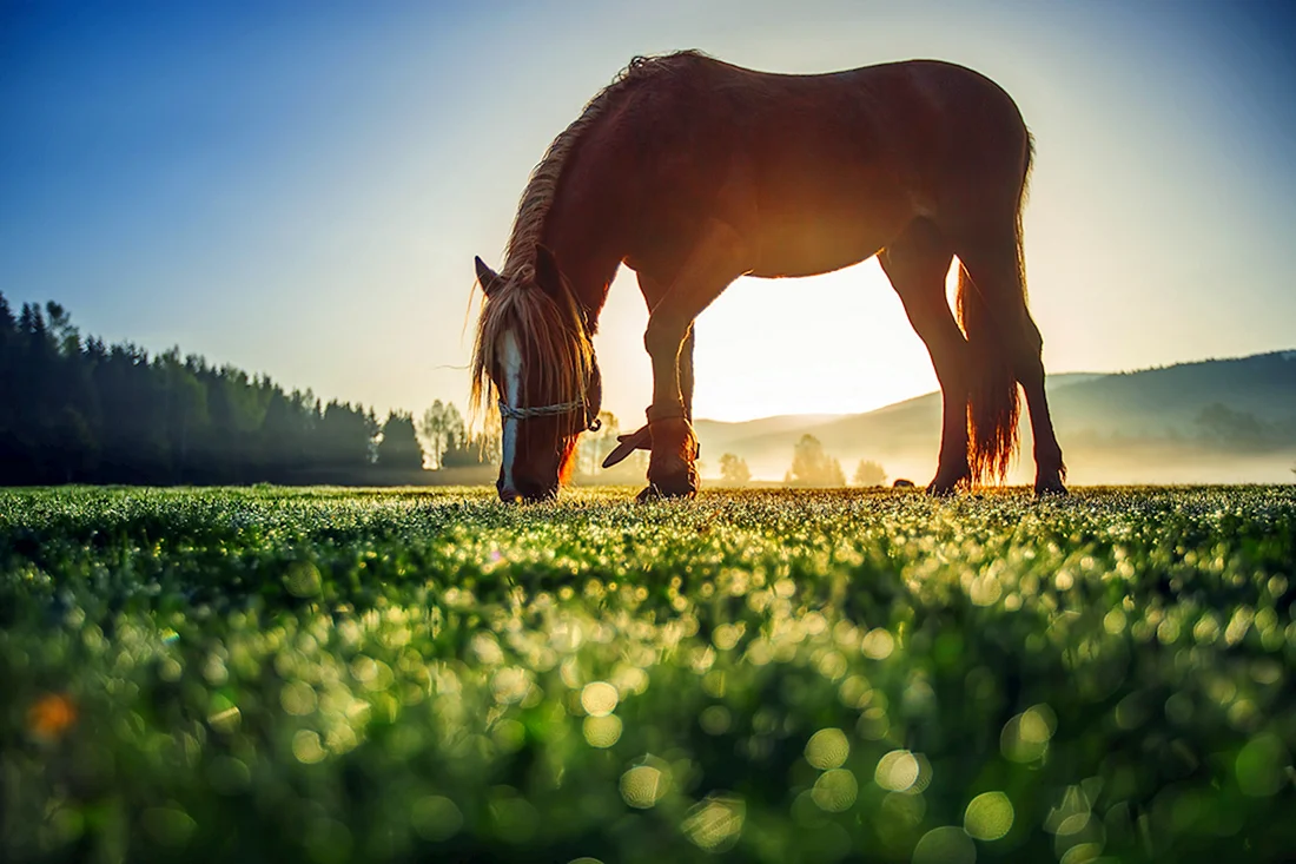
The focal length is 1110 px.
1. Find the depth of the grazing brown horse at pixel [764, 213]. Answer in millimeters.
3798 mm.
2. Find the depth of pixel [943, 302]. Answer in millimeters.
4289 mm.
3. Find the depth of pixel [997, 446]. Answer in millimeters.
4113 mm.
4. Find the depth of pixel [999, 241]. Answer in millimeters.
4068 mm.
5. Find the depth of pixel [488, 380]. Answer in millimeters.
3244 mm.
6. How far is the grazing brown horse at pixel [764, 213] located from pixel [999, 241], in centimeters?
About 93.5 cm apart.
